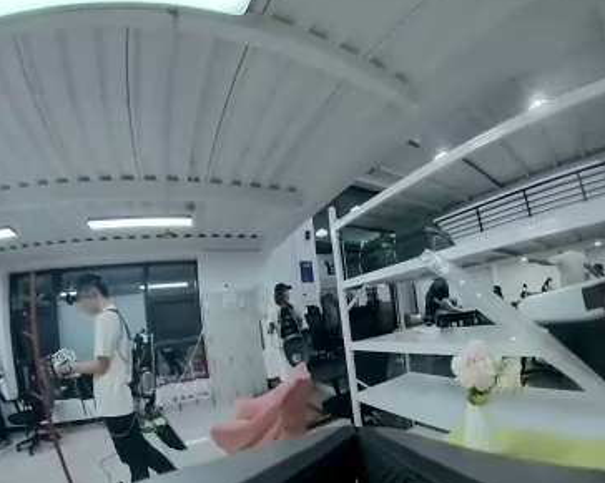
distance from camera to point (331, 316): 16.8 feet
direct distance point (122, 278)–point (253, 435): 13.4 feet
distance from camera to point (235, 302): 13.9 feet
closest between point (454, 165) and point (253, 435): Point (454, 165)
measured distance point (235, 302) to point (416, 83): 12.8 feet
depth to point (122, 278): 13.5 feet
